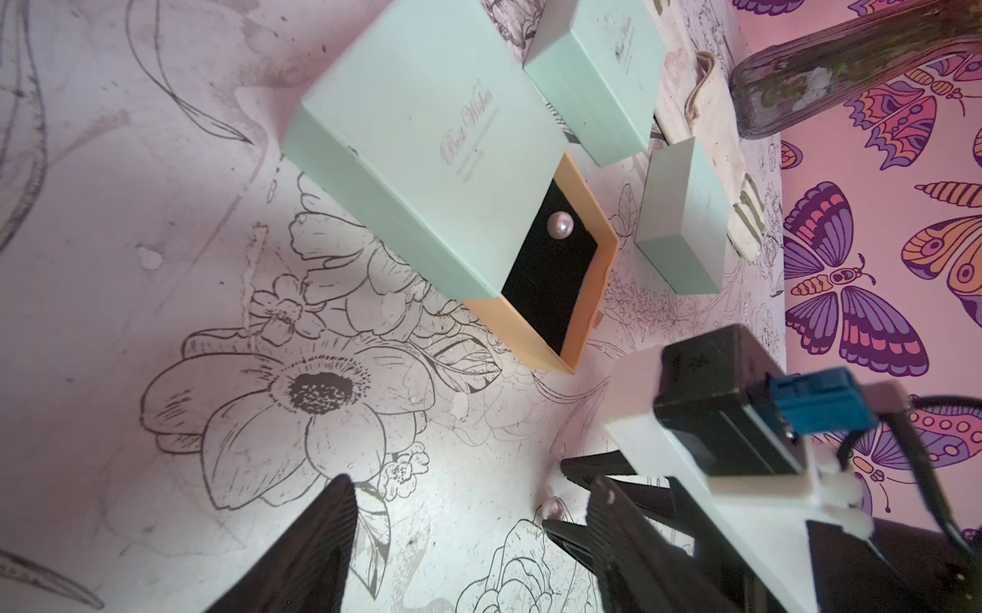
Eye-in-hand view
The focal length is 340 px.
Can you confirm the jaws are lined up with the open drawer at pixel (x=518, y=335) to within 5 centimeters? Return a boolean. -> true
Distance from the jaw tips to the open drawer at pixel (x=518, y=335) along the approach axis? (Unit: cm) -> 8.1 centimeters
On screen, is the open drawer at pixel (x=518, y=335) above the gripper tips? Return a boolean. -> true
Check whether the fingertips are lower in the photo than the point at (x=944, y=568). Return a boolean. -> false
